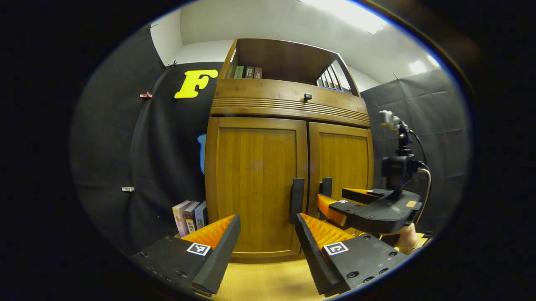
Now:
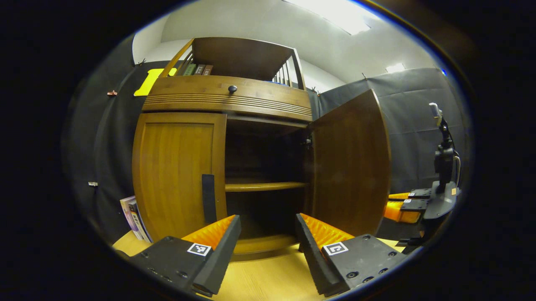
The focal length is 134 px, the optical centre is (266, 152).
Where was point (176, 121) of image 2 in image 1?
[256, 126]
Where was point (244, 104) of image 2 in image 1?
[319, 112]
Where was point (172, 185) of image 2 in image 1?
[255, 191]
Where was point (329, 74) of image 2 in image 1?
[363, 74]
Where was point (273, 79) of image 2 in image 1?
[318, 82]
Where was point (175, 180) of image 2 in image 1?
[259, 186]
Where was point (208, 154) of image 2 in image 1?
[294, 160]
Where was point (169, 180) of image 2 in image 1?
[252, 186]
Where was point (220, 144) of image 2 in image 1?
[303, 150]
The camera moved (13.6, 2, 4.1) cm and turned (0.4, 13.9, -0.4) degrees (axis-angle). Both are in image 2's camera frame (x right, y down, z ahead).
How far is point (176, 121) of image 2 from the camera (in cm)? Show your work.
In image 1: (256, 126)
Lens distortion: too large to triangulate
Estimated depth ≈ 29.8 cm
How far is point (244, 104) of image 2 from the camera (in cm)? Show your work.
In image 1: (319, 112)
Lens distortion: too large to triangulate
Estimated depth ≈ 37.0 cm
